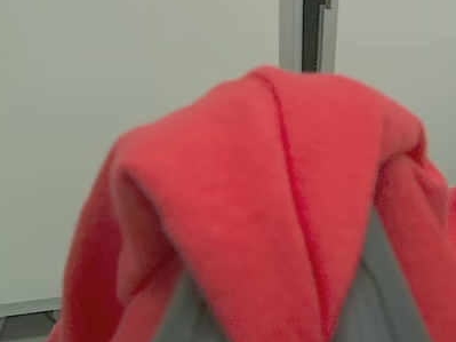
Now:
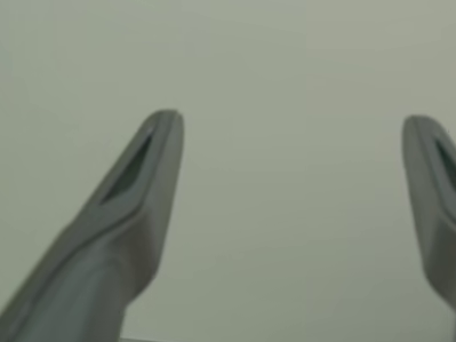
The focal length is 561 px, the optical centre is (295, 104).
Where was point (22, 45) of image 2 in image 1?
out of view
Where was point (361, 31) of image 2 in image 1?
out of view
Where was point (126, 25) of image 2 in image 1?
out of view
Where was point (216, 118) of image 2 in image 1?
out of view
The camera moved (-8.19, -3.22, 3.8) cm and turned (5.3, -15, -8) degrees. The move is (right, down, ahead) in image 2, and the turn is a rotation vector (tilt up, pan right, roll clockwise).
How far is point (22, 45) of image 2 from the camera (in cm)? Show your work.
In image 1: out of view, so can't triangulate
Depth ≈ 67.0 cm
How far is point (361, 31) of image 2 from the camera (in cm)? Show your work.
In image 1: out of view, so can't triangulate
Depth ≈ 63.7 cm
